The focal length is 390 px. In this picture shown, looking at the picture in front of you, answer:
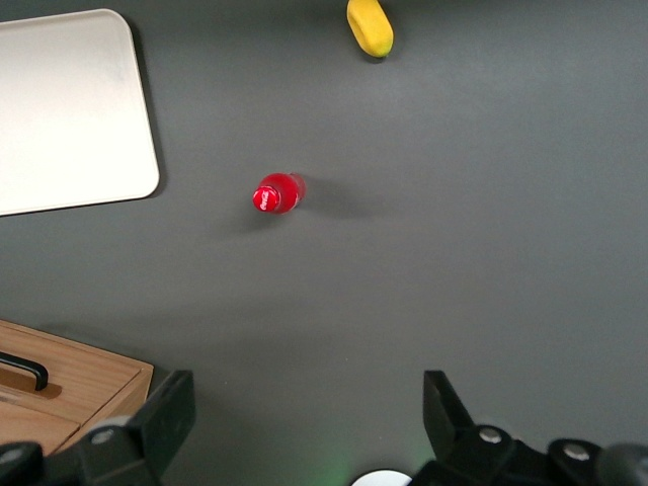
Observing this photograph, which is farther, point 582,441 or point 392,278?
point 392,278

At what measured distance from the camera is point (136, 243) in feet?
2.028

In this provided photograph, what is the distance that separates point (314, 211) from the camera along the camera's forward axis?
60.1 cm

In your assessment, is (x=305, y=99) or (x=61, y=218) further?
(x=61, y=218)

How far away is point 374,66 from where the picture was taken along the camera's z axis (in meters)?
0.557

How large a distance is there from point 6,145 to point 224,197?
34.0cm

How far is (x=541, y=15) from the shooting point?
1.774ft

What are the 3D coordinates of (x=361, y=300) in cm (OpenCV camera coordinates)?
(5.4, 9.1, 63.0)

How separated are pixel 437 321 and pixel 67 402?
1.823 ft

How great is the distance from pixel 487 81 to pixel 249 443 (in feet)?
2.316

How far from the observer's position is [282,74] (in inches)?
22.06

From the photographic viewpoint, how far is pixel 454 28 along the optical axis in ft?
1.789

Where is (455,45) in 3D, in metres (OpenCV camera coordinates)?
(0.180, -0.282, 0.550)

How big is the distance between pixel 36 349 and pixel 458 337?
67.1 cm

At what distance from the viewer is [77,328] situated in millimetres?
648

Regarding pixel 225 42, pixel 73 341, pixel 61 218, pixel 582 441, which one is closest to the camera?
pixel 582 441

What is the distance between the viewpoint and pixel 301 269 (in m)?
0.620

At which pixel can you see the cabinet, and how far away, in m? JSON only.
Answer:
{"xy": [70, 391], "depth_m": 0.552}
